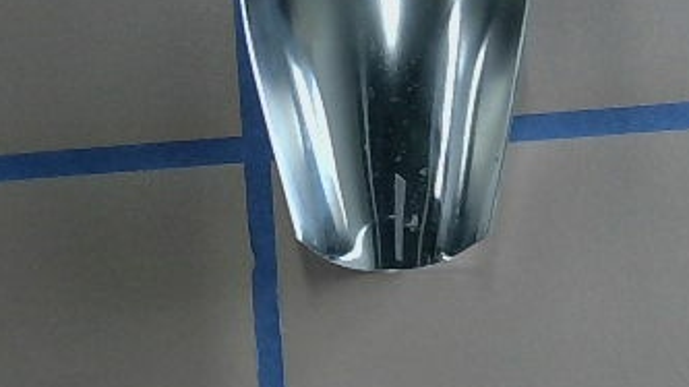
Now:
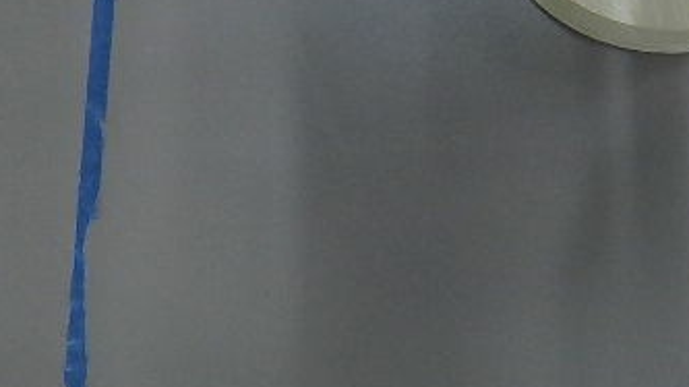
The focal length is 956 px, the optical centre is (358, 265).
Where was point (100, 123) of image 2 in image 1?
out of view
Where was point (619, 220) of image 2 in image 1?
out of view
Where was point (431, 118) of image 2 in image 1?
out of view
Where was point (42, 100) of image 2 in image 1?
out of view
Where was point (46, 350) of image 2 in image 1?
out of view
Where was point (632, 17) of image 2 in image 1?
out of view
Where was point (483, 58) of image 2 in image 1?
out of view
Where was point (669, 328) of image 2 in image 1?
out of view
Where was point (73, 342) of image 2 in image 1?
out of view
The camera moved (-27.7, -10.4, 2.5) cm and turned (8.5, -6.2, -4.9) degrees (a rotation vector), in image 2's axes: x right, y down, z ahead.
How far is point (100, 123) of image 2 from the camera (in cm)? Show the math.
Same point in image 1: out of view, so can't triangulate
Depth: about 41.7 cm
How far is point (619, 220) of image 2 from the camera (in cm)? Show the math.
Same point in image 1: out of view, so can't triangulate
Depth: about 38.3 cm
